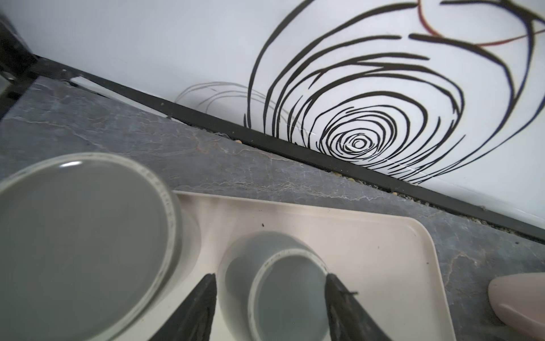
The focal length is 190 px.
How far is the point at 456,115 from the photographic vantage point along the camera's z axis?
0.208 m

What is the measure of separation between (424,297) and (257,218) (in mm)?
227

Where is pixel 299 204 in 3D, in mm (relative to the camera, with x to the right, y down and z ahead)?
(33, 33, 217)

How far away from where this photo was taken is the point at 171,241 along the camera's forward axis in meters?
0.086

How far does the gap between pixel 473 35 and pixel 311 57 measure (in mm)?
123

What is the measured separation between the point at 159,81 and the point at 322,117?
20.9 cm

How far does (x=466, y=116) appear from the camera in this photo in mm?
206

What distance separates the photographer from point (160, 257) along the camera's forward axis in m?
0.084

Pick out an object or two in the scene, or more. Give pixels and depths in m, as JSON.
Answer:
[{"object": "cream tray", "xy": [368, 242], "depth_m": 0.238}, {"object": "grey mug", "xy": [283, 297], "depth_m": 0.102}]

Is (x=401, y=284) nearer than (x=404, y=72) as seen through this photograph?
No

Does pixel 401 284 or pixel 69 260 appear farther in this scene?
pixel 401 284

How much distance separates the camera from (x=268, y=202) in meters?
0.209

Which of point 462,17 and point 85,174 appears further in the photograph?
point 462,17

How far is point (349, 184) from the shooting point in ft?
0.862

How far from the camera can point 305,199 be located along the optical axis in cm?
23.8

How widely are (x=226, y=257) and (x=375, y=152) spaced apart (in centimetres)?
24.3

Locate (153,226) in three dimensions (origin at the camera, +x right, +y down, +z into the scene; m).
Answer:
(-0.054, 0.023, 0.087)

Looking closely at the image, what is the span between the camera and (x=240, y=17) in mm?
167
